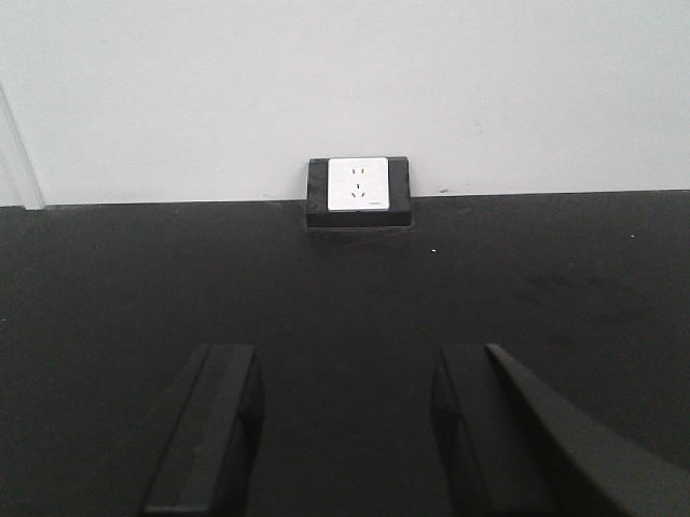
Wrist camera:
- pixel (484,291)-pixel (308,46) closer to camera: pixel (484,291)
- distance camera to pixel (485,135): 77.1 cm
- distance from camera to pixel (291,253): 70.1 cm
